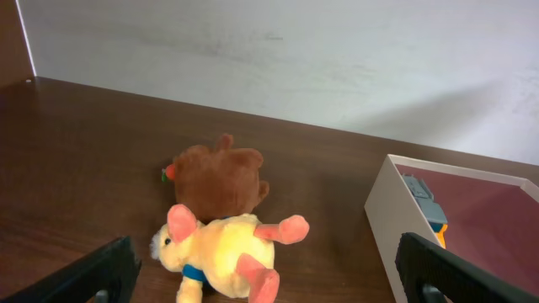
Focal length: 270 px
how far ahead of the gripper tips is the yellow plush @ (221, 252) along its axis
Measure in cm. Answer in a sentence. Measured along the approach axis, the fingertips are short of the yellow plush @ (221, 252) by 9.1 centimeters.
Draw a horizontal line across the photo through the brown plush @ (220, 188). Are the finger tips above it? No.
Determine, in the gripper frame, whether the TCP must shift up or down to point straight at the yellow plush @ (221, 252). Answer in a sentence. In gripper coordinates, pointing straight at the yellow plush @ (221, 252) requires the gripper to move down.
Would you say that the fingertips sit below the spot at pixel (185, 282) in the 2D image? No.
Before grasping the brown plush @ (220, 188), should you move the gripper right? no
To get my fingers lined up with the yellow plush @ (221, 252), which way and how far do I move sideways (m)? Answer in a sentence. The side offset from the fingertips to the yellow plush @ (221, 252) works out to 0.038 meters left.
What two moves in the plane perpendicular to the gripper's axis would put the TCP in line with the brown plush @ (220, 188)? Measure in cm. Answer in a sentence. The sideways and vertical offset from the gripper's axis to the brown plush @ (220, 188) is 5.2 centimeters left and 8.9 centimeters down.
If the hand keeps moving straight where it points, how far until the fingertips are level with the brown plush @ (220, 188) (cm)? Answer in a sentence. The approach-axis offset between the TCP and the brown plush @ (220, 188) is 17.2 centimeters.
